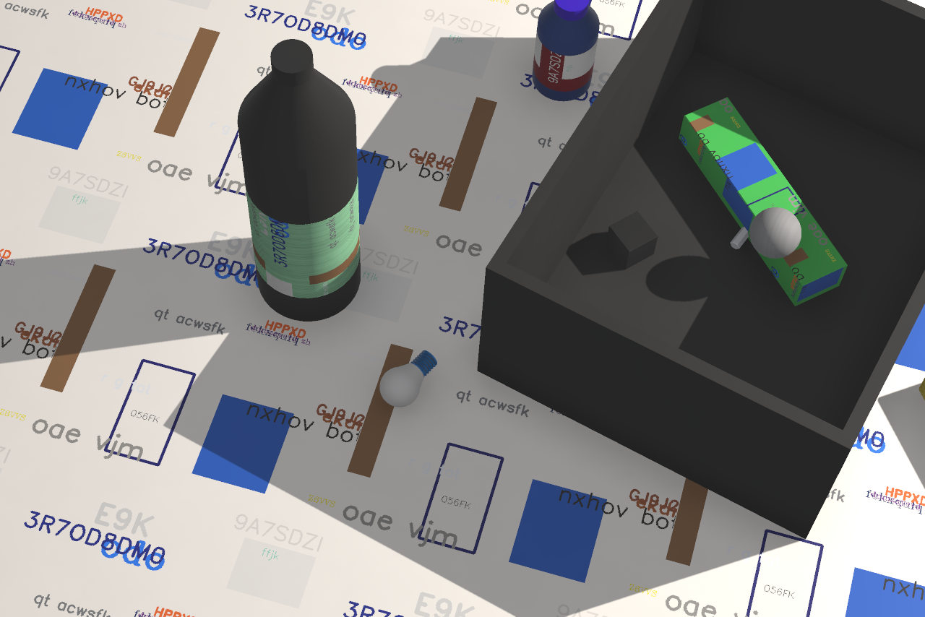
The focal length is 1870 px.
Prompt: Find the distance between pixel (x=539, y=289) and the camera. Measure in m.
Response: About 1.40 metres.

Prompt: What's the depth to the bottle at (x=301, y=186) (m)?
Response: About 1.39 metres.

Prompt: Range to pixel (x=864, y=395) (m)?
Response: About 1.37 metres.

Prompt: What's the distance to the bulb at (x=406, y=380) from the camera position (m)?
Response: About 1.52 metres.

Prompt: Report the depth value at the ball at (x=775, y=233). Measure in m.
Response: About 1.54 metres.

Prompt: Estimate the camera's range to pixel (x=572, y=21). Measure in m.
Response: About 1.61 metres.

